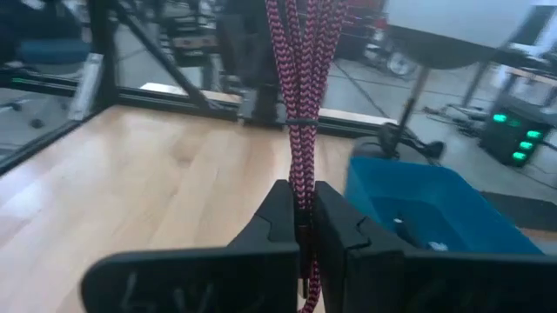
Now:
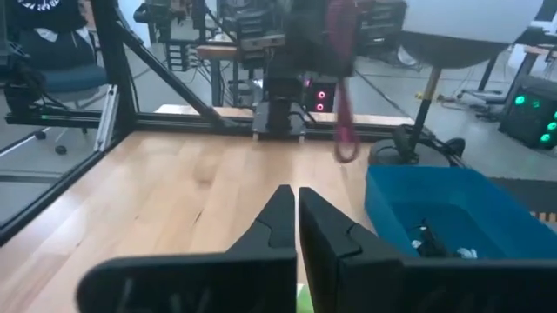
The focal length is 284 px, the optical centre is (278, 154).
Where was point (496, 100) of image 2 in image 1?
[477, 116]
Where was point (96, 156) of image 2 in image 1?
[71, 125]
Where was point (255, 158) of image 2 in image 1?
[238, 142]
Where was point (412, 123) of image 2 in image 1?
[396, 123]
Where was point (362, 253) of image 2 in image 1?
on the gripper
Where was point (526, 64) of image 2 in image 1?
[509, 85]
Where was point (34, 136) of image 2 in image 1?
[10, 107]
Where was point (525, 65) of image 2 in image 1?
[507, 86]
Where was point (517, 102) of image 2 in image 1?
[496, 119]
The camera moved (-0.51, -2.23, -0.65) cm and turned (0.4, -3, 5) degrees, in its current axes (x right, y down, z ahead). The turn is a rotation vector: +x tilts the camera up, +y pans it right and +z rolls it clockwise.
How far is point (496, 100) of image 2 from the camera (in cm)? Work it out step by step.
Match in image 1: (477, 116)
Lens distortion: small
Corrected for the turn = (477, 116) rotated by (-0.4, 3, -5) degrees = (496, 98)
Shift in y = 98 - 100 = -2 px, too small to triangulate
Depth ≈ 353.2 cm
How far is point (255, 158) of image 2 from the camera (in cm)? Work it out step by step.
Match in image 1: (238, 142)
Lens distortion: small
Corrected for the turn = (238, 142) rotated by (-0.4, 3, -5) degrees = (252, 147)
Shift in y = 147 - 158 = -11 px
Pixels from centre = 147 - 154 = -7 px
Depth = (focal length * move down - pixels from centre * move ahead) / shift = (284 * (-2.23) - (-7) * (-0.65)) / (-11) = (-633.32 - 4.55) / (-11) = -637.87 / (-11) = 58.0 cm
